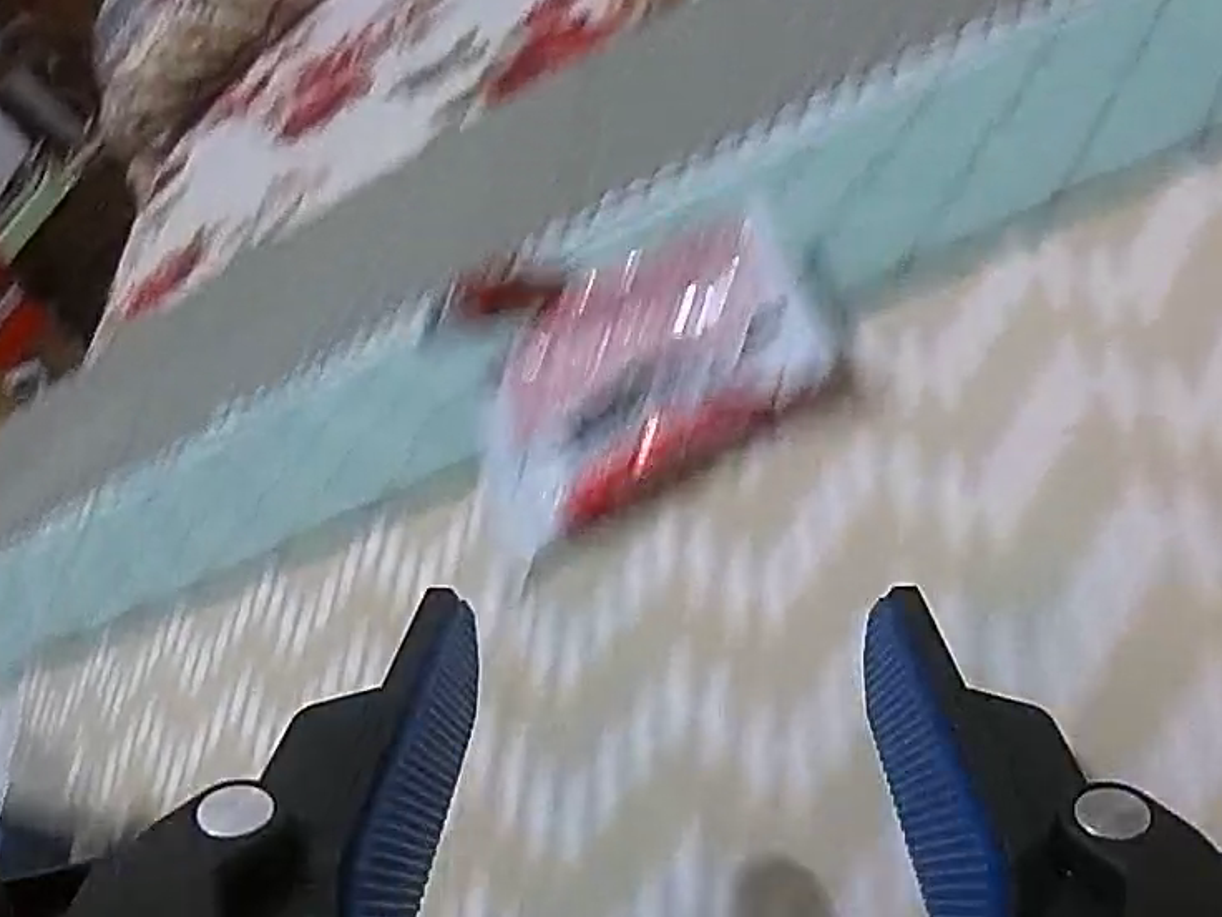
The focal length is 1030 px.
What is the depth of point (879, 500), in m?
0.181
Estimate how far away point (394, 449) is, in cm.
27.8
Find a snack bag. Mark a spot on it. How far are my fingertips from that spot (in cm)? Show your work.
Where the fingertips would meet: at (674, 660), depth ~ 12.9 cm
Snack bag: at (661, 354), depth ~ 22.2 cm
Forward = object depth - fingertip depth = 22.2 - 12.9 = 9.3 cm
Right of the fingertips ~ -0.2 cm
Down from the fingertips ~ -4.1 cm
Total distance = sqrt(forward**2 + right**2 + down**2) = sqrt(9.3**2 + (-0.2)**2 + (-4.1)**2) = 10.2 cm
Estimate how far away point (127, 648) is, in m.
0.286
